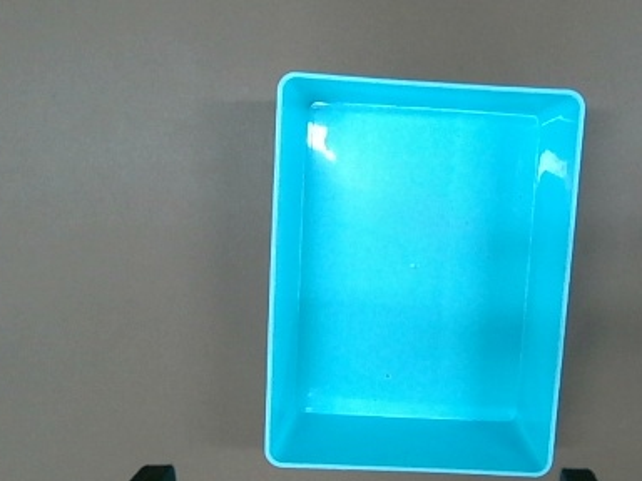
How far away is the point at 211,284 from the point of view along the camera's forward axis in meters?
0.636

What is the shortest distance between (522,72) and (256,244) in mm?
298

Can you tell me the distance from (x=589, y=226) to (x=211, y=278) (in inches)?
14.40

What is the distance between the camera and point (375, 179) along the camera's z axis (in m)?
0.612

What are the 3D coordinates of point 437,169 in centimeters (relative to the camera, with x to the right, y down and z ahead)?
(11.0, -6.7, 60.6)

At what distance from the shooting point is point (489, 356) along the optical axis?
61.8 cm

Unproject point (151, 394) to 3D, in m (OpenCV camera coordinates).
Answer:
(-0.163, 0.151, 0.653)

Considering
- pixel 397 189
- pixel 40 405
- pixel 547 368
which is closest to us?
pixel 547 368

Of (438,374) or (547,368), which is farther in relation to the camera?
(438,374)

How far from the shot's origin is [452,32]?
1.945 ft

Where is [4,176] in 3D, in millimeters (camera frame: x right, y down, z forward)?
(-291, -59, 644)

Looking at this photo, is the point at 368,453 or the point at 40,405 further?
the point at 40,405

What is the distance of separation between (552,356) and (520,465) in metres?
0.098

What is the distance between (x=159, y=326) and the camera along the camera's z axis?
64.5cm

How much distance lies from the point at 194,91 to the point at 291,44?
0.099 meters

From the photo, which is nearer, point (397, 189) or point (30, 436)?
point (397, 189)

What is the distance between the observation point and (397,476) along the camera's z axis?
638 mm

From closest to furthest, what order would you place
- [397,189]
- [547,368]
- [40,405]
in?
[547,368]
[397,189]
[40,405]

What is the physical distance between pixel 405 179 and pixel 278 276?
0.518 ft

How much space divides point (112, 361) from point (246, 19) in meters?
0.348

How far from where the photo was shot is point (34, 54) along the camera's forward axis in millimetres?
631

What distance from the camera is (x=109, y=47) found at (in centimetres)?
62.4

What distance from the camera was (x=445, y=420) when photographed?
0.627 metres
